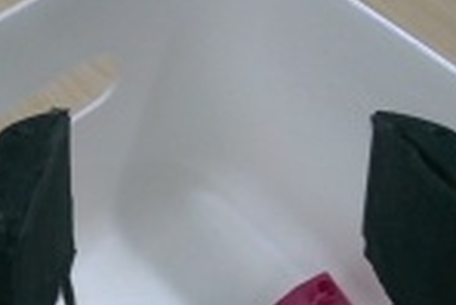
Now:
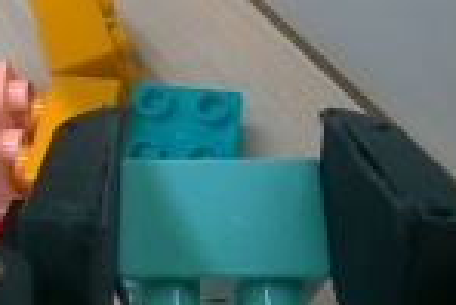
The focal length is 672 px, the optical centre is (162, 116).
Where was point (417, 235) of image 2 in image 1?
on the gripper
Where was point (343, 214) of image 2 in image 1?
on the gripper
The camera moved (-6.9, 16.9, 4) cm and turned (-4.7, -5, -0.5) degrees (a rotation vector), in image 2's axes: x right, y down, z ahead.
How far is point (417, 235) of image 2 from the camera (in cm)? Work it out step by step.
Same point in image 1: it moves with the camera, so can't triangulate
Depth ≈ 6.6 cm
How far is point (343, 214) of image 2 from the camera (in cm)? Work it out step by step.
Same point in image 1: it moves with the camera, so can't triangulate
Depth ≈ 8.1 cm
